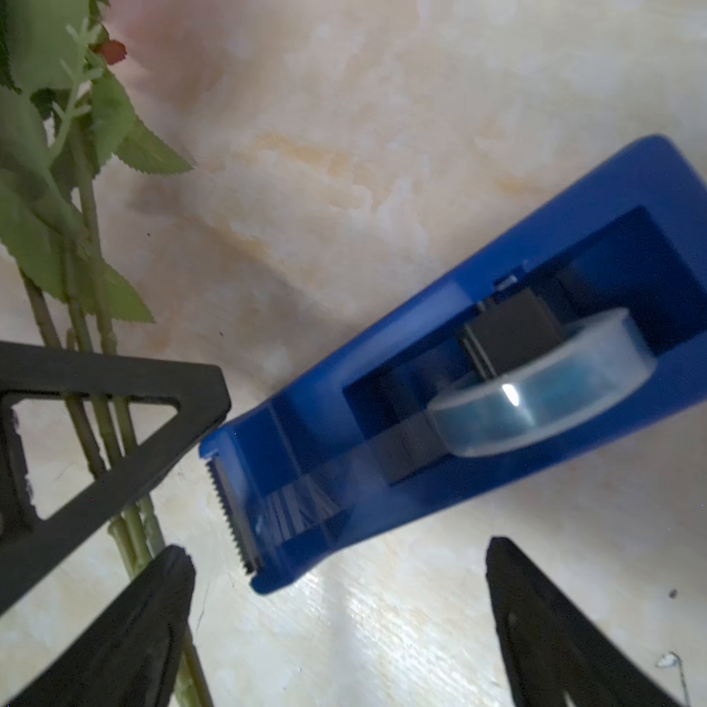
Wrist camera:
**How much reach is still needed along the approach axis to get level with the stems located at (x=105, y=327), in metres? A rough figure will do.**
Roughly 0.06 m.

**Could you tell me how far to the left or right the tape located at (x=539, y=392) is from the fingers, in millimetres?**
Estimate: 44 mm to the right.

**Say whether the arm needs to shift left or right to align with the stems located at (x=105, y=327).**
Left, I think.

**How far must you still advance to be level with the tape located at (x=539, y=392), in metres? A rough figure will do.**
Something like 0.01 m.

